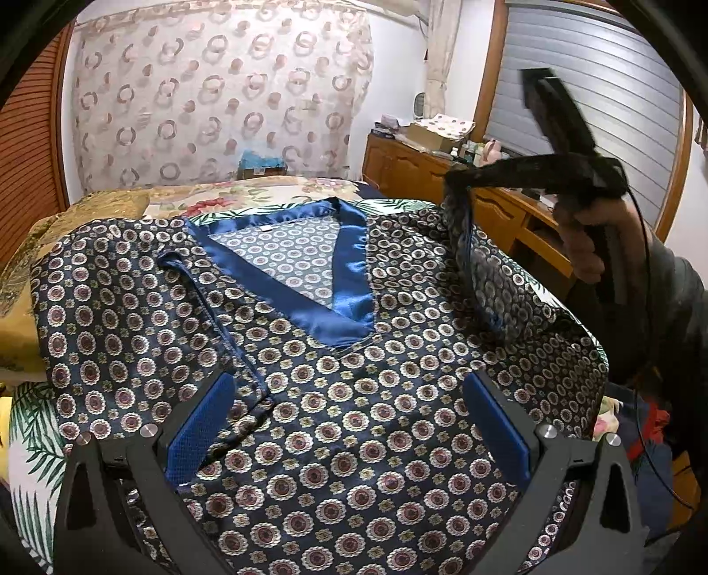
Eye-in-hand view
Figure out whether the point at (133, 175) or the patterned shirt at (310, 362) is nearer the camera. -> patterned shirt at (310, 362)
Could you check if the point at (441, 407) is closer to the camera than 100 mm? Reply YES or NO. -> NO.
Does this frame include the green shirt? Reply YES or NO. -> NO.
Range to the point at (290, 416)? Answer in millimeters. Leave out the unit. -> 165
